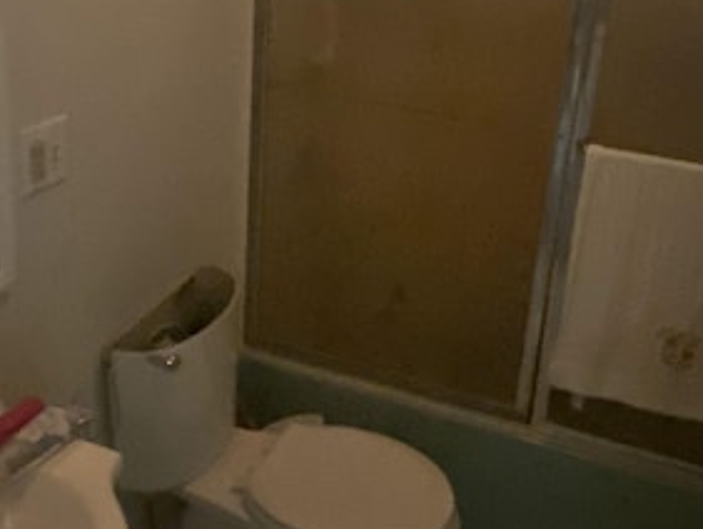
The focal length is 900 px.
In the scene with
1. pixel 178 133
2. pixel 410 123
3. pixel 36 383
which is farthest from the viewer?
pixel 410 123

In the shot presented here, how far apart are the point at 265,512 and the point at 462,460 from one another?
0.61 m

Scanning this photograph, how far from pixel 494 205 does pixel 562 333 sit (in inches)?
15.9

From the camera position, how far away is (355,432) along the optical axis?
195 cm

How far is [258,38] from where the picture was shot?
6.60 ft

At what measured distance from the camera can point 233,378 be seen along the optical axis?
193cm

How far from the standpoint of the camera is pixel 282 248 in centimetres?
230

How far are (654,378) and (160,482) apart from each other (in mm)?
1043

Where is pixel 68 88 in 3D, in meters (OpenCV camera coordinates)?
(-0.47, -0.29, 1.44)

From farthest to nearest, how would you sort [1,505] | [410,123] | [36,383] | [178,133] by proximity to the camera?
[410,123]
[178,133]
[36,383]
[1,505]

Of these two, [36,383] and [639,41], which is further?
[639,41]

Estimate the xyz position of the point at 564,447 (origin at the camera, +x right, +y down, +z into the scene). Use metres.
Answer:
(0.47, 0.40, 2.07)

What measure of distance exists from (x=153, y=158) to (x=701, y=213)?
1.08m

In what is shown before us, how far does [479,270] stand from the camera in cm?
233

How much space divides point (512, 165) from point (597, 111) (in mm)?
349

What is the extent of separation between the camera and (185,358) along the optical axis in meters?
1.73

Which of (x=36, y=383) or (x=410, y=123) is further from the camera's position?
(x=410, y=123)

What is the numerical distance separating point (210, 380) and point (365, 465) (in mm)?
357

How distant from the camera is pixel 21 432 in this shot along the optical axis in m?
1.19

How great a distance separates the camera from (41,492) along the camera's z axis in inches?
45.7

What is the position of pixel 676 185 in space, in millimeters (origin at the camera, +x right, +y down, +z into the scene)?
(636, -158, 1773)

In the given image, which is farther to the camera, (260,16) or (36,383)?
(260,16)

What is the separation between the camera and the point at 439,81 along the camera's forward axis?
7.17 ft
